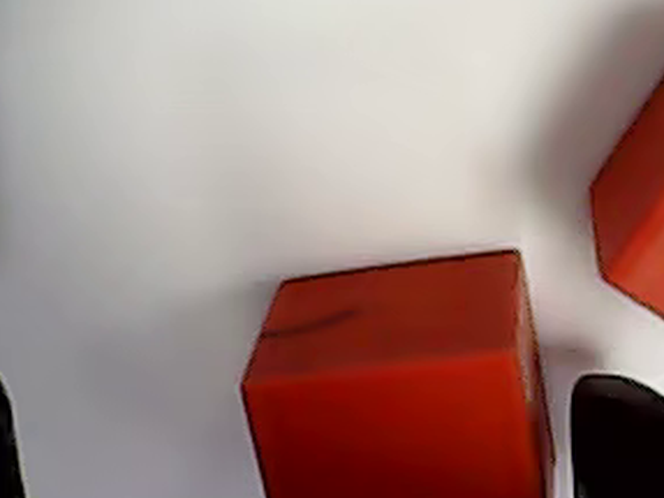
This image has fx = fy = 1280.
From the camera, how far is point (x=338, y=207)?
A. 7.2 cm B. 11.1 cm
Answer:
B.
How far back from the lens is point (x=639, y=66)?
A. 15.8 cm B. 10.3 cm C. 4.4 cm D. 6.7 cm
Answer:
B.
What's the as-the-crow-flies distance from point (x=338, y=207) to point (x=63, y=47)?
A. 2.8 cm B. 0.6 cm C. 1.7 cm D. 1.0 cm
Answer:
A.
How far is point (x=63, y=47) from me, looking through this camera?
A. 10.9 cm B. 18.2 cm
Answer:
A.
